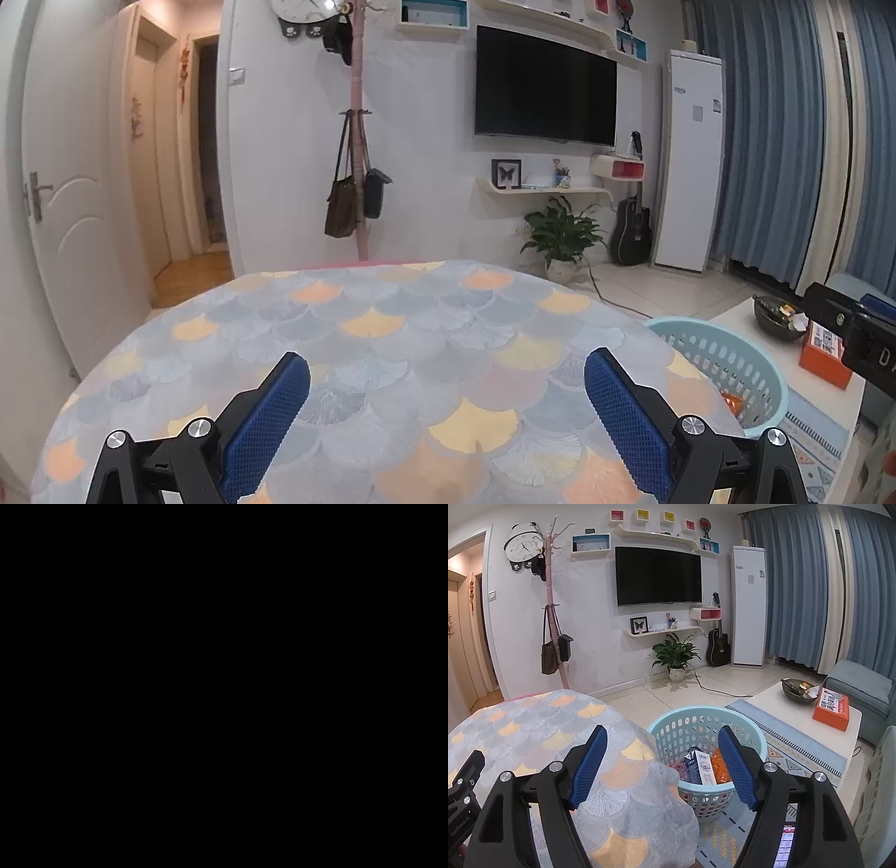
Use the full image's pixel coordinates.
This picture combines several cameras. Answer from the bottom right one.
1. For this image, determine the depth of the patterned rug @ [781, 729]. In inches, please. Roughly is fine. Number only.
30
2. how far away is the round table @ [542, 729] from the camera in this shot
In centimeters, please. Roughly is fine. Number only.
29
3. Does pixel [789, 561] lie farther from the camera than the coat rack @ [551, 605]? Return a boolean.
true
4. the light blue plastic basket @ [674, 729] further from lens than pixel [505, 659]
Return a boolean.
false
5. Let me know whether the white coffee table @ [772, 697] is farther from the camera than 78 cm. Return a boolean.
true
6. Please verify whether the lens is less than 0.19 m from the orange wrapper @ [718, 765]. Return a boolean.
false
